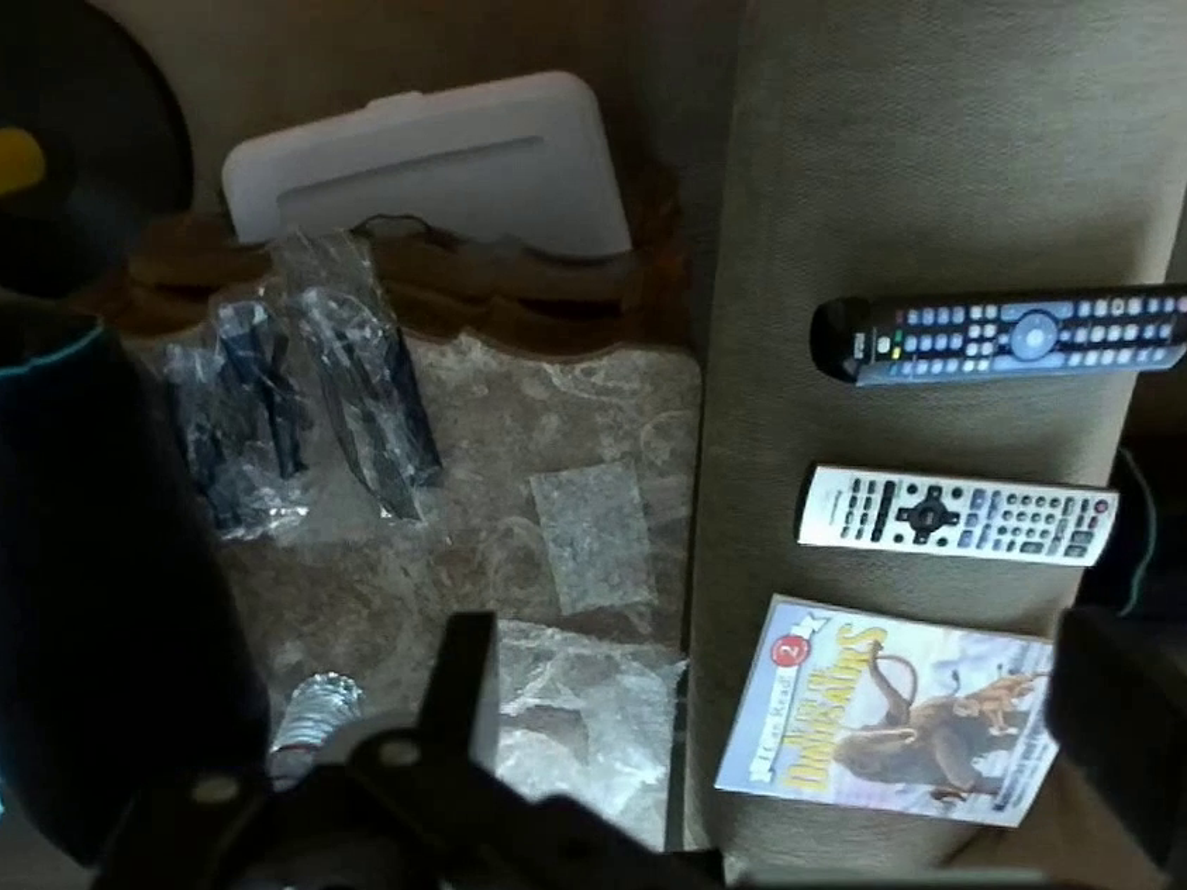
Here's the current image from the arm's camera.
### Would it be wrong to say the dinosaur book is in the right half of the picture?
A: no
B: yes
A: no

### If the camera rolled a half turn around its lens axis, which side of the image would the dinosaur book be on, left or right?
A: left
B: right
A: left

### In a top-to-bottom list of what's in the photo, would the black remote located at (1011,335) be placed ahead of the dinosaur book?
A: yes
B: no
A: yes

